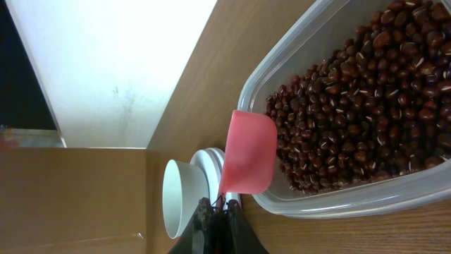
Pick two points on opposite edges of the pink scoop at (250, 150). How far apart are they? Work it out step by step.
Real size ≈ 4.1 cm
Opposite edges: (244, 193), (257, 113)
Size in the image = √((257 - 244)² + (193 - 113)²) = 81 px
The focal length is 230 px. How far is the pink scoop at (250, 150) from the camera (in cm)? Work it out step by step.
Depth = focal length × real size / size in the image = 230 × 4.1 / 81 = 11.6 cm
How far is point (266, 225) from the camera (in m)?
0.28
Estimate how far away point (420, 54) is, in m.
0.11
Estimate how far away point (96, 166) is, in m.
1.08
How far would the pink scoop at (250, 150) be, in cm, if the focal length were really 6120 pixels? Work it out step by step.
Depth = focal length × real size / size in the image = 6120 × 4.1 / 81 = 309.8 cm
